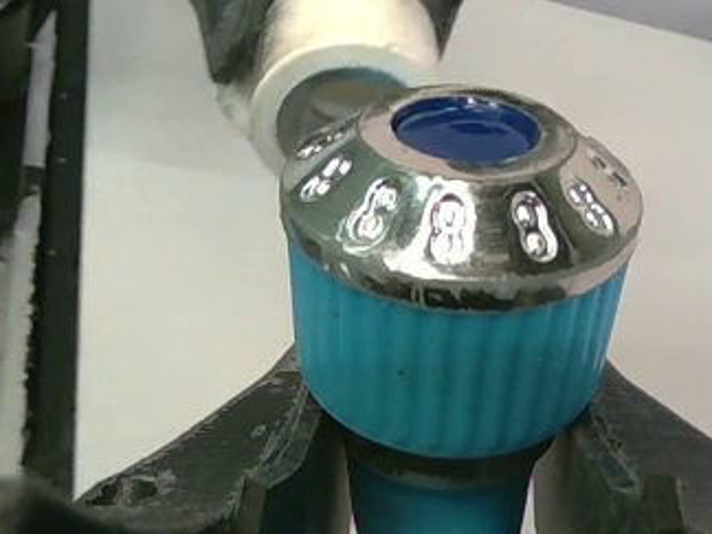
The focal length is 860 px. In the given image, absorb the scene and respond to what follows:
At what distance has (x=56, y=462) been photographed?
38.3cm

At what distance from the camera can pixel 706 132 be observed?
2.459 ft

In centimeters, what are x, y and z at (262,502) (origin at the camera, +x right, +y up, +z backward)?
(-0.7, -1.9, -7.3)

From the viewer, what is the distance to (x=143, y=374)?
1.378 ft

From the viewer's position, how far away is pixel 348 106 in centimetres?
16.2

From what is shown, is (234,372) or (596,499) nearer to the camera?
(596,499)

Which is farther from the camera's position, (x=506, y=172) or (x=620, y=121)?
(x=620, y=121)

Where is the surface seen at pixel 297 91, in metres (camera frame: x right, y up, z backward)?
(-0.010, 0.032, -0.156)

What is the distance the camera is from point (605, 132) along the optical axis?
69.0cm

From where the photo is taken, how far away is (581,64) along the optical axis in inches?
29.51

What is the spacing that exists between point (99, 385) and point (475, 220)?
36.1 cm

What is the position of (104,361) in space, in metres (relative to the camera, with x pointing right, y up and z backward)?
(-0.116, -0.043, -0.418)

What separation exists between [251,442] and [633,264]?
54.0 centimetres

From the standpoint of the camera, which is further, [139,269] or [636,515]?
[139,269]

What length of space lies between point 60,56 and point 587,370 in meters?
0.517

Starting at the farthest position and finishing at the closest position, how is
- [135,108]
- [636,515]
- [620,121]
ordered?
[620,121] → [135,108] → [636,515]

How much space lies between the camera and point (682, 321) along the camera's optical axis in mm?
567

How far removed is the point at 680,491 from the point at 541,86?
66.5 cm

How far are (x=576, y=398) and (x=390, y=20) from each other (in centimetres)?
8.6

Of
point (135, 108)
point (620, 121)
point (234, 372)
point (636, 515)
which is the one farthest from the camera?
point (620, 121)

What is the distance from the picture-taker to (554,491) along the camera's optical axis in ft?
0.382

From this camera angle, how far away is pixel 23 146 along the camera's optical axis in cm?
47.7
